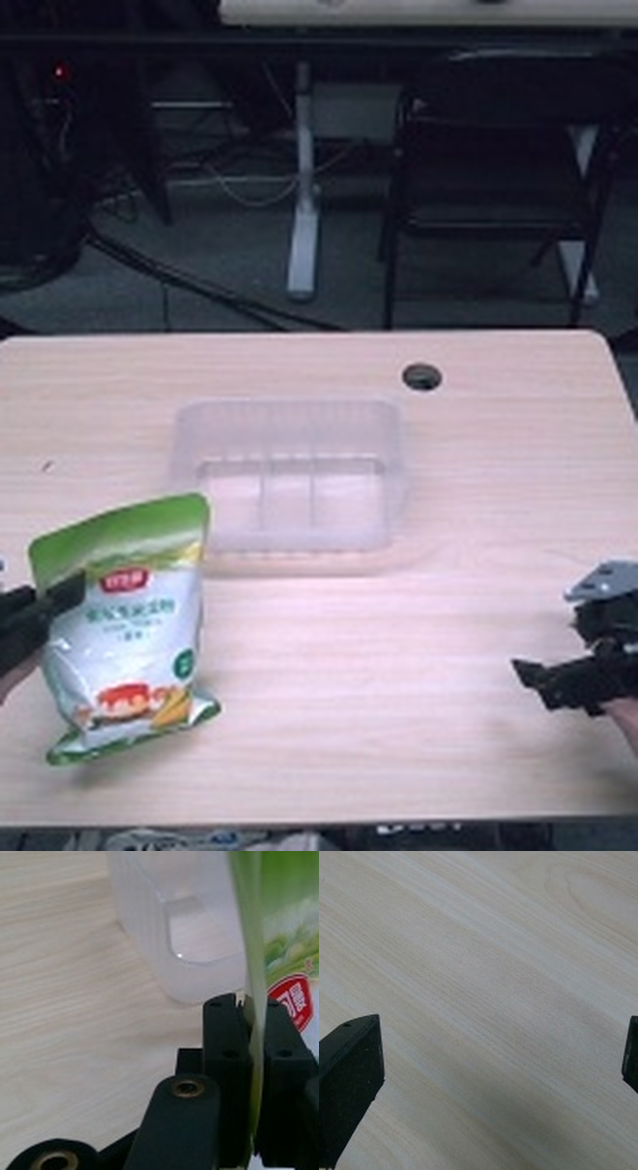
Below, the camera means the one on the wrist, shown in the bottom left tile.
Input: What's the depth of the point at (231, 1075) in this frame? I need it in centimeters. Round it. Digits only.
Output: 8
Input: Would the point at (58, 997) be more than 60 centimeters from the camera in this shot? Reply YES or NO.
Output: NO
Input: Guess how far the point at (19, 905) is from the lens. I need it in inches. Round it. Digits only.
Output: 14
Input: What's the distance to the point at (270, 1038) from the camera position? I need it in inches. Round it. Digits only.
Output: 3
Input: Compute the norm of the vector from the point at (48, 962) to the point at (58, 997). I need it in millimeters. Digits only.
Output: 38
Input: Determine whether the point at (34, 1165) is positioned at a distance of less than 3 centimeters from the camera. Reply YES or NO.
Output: NO
